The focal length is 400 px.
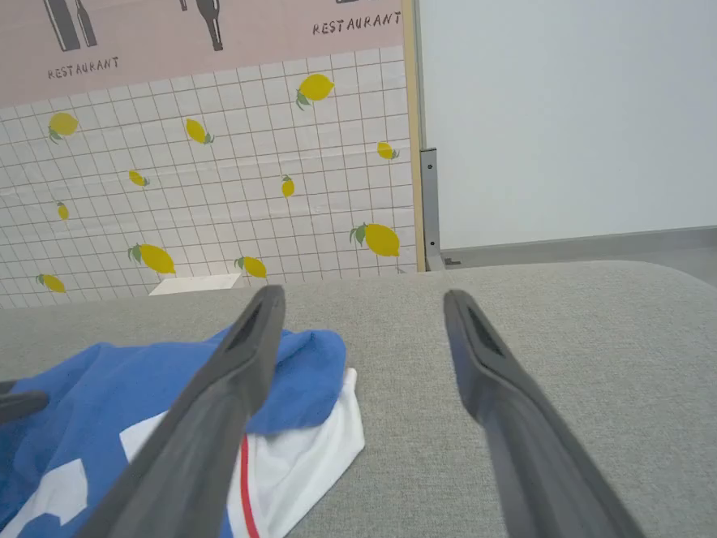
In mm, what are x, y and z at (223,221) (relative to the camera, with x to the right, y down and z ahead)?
(-333, -117, 981)

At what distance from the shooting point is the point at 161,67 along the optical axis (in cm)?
82.3

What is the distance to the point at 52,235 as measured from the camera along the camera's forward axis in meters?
1.023

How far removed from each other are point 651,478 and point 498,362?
219 mm

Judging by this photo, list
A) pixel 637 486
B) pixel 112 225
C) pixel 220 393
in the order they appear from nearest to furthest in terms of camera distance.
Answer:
pixel 220 393
pixel 637 486
pixel 112 225

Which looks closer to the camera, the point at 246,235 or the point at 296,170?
the point at 296,170

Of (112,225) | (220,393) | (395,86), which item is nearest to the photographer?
(220,393)

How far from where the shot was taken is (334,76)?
0.818 metres

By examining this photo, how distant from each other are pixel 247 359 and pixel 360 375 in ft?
0.801

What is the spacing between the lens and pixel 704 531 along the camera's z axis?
0.196m

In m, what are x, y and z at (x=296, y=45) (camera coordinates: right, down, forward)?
(-0.125, -0.454, 0.796)

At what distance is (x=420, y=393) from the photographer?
294mm

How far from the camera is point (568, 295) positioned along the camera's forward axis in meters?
0.404

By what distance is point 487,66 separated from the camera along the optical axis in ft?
3.132

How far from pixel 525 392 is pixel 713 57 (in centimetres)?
128.0

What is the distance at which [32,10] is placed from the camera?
776 millimetres

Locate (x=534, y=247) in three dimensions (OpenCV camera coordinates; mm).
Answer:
(513, -62, 1168)

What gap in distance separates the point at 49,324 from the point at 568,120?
113.6 cm

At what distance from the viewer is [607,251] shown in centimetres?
116.1

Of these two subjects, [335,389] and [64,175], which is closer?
[335,389]

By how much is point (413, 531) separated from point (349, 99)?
2.629 ft

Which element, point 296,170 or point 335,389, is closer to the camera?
point 335,389

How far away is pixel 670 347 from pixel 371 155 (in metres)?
0.685
